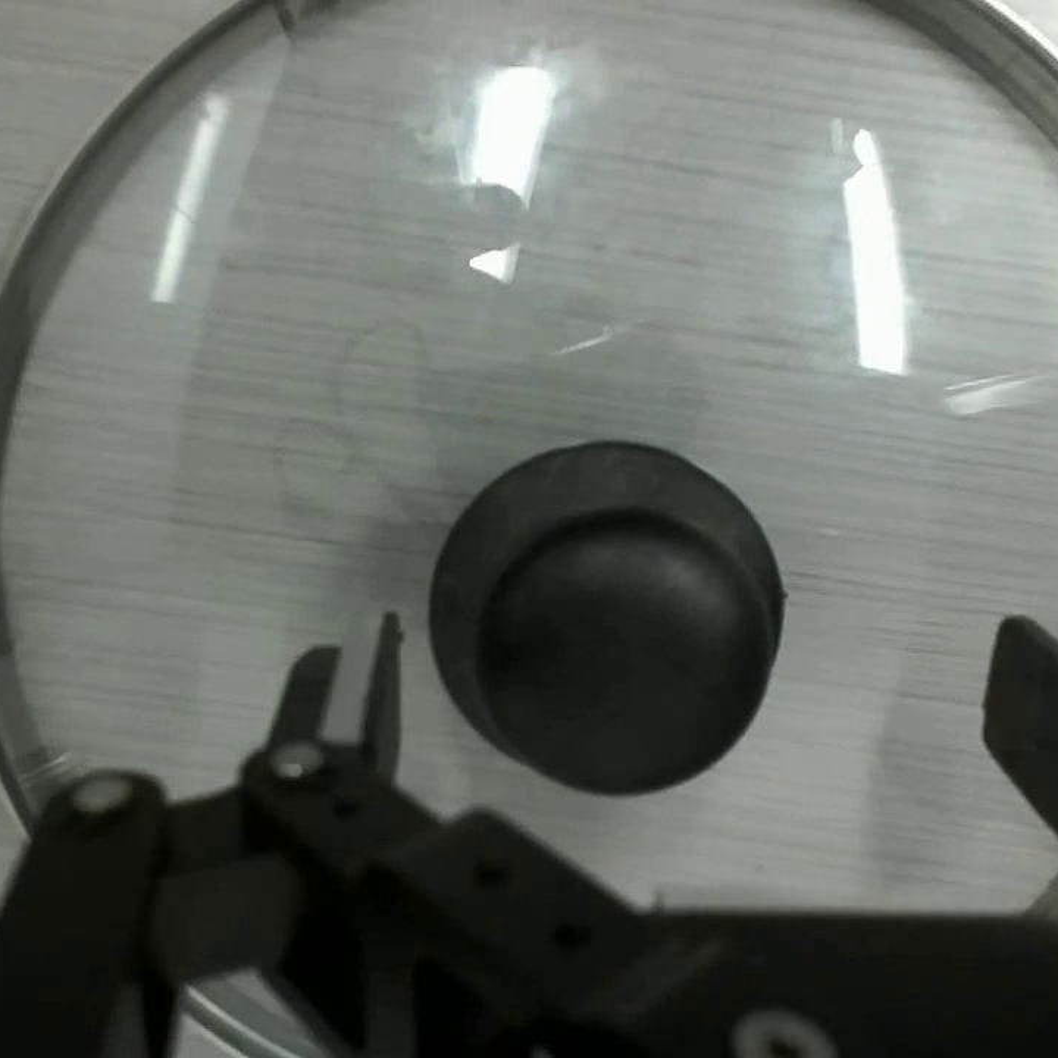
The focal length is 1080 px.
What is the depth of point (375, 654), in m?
0.139
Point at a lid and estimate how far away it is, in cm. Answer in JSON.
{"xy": [448, 240], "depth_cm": 20.7}
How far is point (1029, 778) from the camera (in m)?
0.149
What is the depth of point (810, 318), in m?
0.209
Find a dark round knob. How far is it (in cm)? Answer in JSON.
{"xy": [606, 578], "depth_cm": 16.2}
